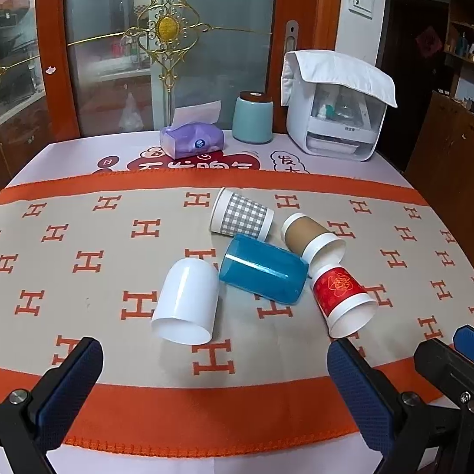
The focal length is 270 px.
Q: longest dimension the blue plastic cup at [257, 267]
A: 0.101 m
Q: The blue plastic cup at [257, 267] less wide than 0.09 m?
A: yes
Q: dist the red paper cup at [347, 306] to the white appliance at [337, 98]?
A: 0.578 m
